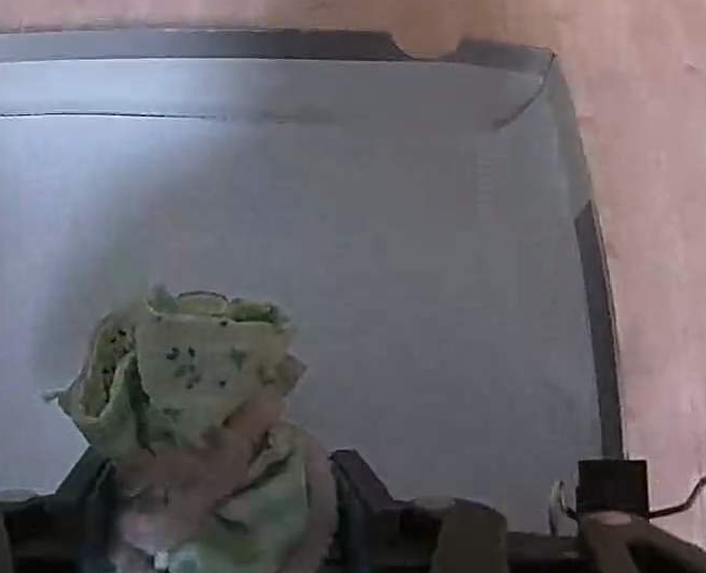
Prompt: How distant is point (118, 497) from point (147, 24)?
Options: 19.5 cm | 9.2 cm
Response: 19.5 cm

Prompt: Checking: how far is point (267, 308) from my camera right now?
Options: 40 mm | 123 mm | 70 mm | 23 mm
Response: 123 mm

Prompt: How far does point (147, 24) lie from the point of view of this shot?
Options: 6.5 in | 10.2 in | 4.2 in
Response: 10.2 in

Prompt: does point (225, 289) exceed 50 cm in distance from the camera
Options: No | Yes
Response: No

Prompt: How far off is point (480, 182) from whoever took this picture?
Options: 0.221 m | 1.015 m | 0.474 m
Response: 0.221 m

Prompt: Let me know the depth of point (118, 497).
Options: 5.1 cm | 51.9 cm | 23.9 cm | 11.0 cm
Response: 11.0 cm

